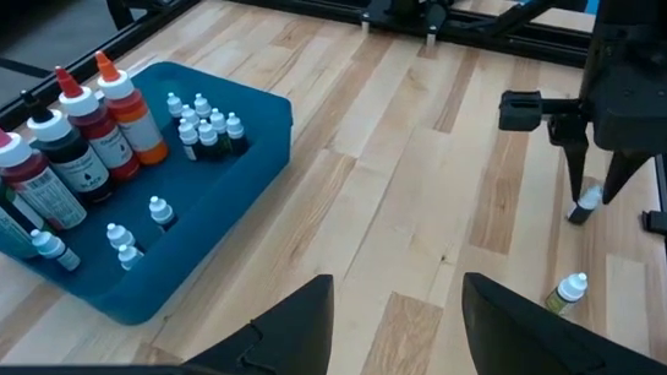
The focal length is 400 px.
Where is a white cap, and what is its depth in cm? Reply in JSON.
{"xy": [53, 129], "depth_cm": 33.1}
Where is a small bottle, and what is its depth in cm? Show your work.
Position in the image: (50, 246)
Edges: (34, 230), (72, 268)
Size in the image = √((72 - 34)² + (268 - 230)²) = 54 px
Real size ≈ 4.5 cm
Depth = focal length · real size / size in the image = 400 · 4.5 / 54 = 33.3 cm
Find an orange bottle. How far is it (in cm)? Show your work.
Position in the image: (126, 104)
Edges: (100, 51), (156, 163)
Size in the image = √((156 - 100)² + (163 - 51)²) = 125 px
Real size ≈ 11.9 cm
Depth = focal length · real size / size in the image = 400 · 11.9 / 125 = 38.1 cm
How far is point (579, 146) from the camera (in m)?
0.337
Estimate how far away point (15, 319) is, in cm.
32.6
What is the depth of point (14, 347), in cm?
31.1
